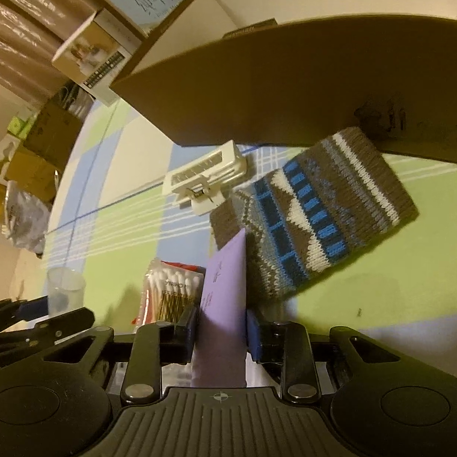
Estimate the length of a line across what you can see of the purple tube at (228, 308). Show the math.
True size ~ 2.3 cm
Edge pixels: (200, 308), (245, 308)
Size in the image = 245 - 200 = 45 px
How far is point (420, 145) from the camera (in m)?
0.152
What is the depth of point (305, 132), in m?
0.207
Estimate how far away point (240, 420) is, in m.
0.049
